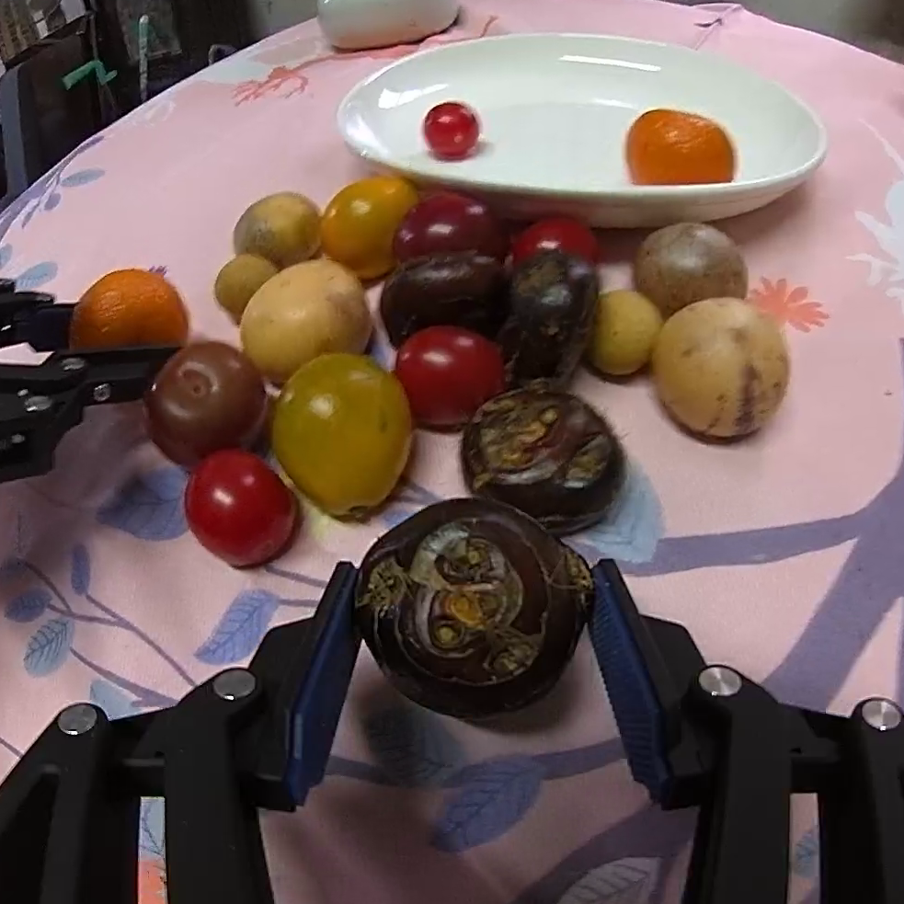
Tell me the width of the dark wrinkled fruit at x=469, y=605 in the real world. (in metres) 0.044 m
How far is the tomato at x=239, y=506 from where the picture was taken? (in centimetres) 13.5 cm
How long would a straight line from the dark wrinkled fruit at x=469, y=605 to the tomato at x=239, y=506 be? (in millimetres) 70 mm
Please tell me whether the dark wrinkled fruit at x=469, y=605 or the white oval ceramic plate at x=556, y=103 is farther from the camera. the white oval ceramic plate
